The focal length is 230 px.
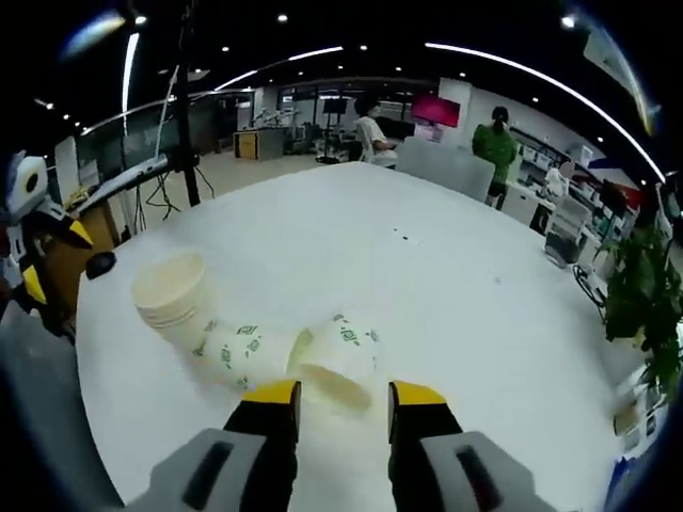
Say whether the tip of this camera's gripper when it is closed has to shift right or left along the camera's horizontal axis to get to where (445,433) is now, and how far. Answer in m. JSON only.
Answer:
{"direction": "right", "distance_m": 0.025}

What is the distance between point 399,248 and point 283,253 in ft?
0.68

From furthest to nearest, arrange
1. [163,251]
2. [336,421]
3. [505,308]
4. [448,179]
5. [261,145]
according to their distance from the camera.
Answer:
[261,145] > [448,179] > [163,251] > [505,308] > [336,421]

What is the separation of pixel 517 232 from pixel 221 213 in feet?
2.94

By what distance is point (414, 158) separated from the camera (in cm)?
88.2

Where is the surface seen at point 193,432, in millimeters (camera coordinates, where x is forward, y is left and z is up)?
(131, 136, -145)

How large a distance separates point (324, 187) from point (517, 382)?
26.09 inches

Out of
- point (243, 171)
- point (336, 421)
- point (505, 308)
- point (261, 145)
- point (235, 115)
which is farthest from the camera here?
point (235, 115)

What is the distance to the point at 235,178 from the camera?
2969 mm

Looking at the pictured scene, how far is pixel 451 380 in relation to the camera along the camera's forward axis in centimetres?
20.3

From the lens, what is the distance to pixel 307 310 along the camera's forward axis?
0.27 m

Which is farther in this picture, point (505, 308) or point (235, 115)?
point (235, 115)

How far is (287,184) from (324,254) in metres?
0.41

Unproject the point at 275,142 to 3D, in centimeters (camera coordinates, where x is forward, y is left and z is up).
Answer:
(392.7, 139.0, 273.4)

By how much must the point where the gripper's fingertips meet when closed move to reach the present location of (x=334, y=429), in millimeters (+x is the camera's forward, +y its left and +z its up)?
(33, 18, -80)

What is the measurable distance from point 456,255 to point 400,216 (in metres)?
0.18

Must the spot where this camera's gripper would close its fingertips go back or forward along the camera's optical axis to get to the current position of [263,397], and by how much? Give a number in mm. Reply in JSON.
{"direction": "back", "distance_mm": 42}

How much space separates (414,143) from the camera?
863 mm

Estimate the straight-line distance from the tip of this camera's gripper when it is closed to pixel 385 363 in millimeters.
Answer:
105

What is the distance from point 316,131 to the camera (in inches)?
172.85

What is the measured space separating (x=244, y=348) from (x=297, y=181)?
0.64m

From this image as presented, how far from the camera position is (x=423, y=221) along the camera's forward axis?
0.51 meters

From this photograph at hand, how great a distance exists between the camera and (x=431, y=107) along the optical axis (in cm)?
190.9

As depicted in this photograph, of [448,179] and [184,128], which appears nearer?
[184,128]

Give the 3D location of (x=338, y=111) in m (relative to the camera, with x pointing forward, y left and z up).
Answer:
(3.129, 0.069, 2.808)

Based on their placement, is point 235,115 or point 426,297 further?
point 235,115

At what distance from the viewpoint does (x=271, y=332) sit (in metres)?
0.17
